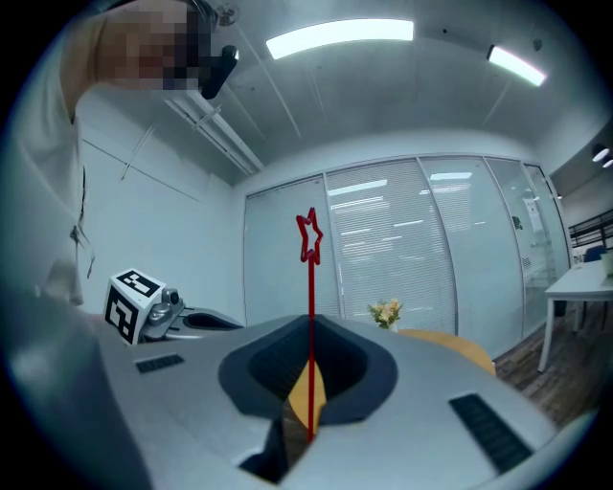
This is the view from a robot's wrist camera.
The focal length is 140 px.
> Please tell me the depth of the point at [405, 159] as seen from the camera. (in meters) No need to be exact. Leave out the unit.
1.29
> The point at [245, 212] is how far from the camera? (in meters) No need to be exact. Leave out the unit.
1.73
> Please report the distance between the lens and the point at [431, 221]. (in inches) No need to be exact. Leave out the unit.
44
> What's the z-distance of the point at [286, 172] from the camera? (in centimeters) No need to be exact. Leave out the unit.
167
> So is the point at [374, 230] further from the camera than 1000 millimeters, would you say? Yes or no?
Yes.
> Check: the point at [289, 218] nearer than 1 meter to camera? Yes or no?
No.
